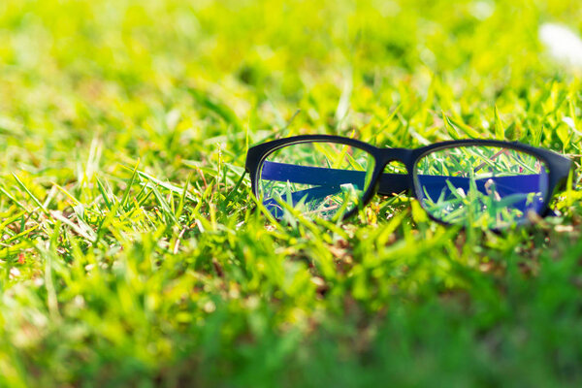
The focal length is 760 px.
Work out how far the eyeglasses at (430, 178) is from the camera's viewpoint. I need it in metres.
Close to 0.324 m.
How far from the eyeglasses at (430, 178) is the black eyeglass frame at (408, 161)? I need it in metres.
The distance is about 0.012 m.
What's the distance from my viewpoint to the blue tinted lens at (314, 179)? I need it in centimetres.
Its depth is about 33.4 cm.
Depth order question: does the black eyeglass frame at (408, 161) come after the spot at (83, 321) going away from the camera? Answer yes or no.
yes
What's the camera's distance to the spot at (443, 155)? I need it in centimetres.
It's roughly 33.1 cm from the lens.
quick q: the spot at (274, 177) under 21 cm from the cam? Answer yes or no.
no
